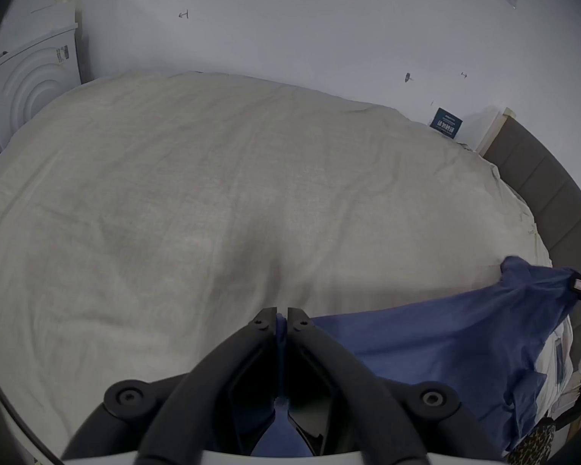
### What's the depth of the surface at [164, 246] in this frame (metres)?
0.224 m.

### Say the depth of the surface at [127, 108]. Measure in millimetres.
391 mm.

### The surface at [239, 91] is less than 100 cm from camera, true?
Yes.

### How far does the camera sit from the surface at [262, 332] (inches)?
3.4 in.

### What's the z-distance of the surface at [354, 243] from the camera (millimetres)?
288 mm.

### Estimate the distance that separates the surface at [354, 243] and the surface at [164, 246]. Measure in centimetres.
24.4 cm.

